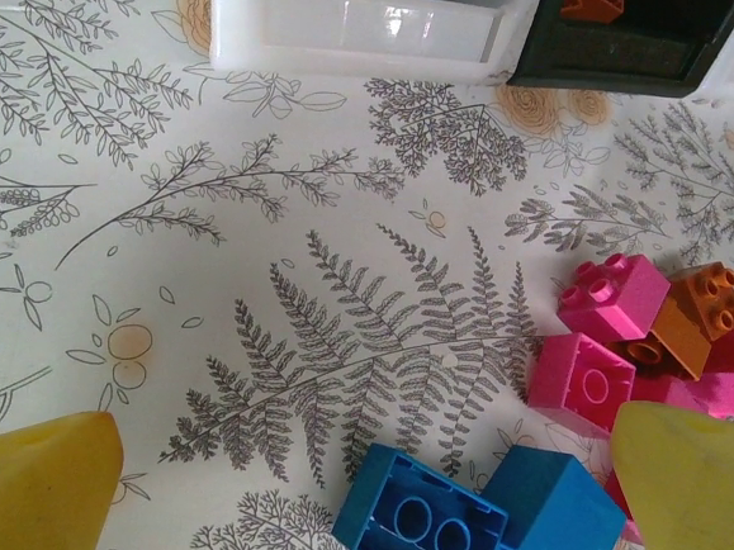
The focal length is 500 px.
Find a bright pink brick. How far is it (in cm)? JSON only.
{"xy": [614, 300], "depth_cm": 19.6}
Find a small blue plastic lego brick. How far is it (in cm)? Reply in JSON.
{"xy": [403, 510], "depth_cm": 15.7}
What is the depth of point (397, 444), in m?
0.18
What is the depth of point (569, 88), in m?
0.22
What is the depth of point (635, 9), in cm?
26.5
